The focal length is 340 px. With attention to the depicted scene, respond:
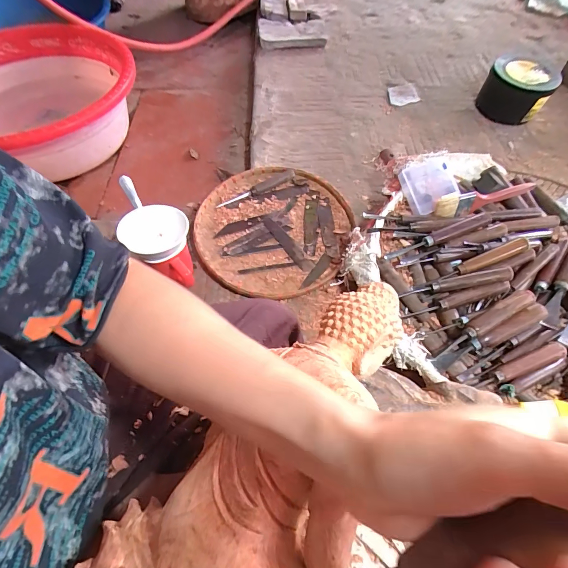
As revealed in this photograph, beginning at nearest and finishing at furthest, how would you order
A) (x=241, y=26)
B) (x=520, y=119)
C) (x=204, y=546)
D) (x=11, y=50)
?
(x=204, y=546) < (x=520, y=119) < (x=11, y=50) < (x=241, y=26)

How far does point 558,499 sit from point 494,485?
0.056 feet

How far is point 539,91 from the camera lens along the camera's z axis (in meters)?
0.707

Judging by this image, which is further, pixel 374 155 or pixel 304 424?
pixel 374 155

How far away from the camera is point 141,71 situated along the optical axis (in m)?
1.043

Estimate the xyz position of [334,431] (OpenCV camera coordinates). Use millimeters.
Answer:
(22, 65, 149)

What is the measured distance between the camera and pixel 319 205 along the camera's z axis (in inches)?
26.60

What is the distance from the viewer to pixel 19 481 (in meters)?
0.211

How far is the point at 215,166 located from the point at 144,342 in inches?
26.83

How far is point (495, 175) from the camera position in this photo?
57.2cm

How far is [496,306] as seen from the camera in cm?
44.0

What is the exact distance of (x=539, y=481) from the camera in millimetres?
104

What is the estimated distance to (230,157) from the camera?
85.0 centimetres

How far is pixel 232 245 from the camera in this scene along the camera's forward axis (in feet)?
2.058

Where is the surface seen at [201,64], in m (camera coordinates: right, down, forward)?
(-0.254, -0.679, 1.042)

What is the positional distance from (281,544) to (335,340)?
14.0cm

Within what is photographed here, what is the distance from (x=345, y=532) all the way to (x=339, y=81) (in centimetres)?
99.7

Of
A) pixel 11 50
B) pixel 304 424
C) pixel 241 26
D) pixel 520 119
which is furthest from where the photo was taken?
pixel 241 26

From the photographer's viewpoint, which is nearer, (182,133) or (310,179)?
(310,179)

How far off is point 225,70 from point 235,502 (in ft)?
3.863

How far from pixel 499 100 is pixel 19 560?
1027mm

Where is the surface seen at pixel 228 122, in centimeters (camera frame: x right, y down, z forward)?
(-15.7, -45.1, 94.3)

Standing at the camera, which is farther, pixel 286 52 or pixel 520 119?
pixel 286 52
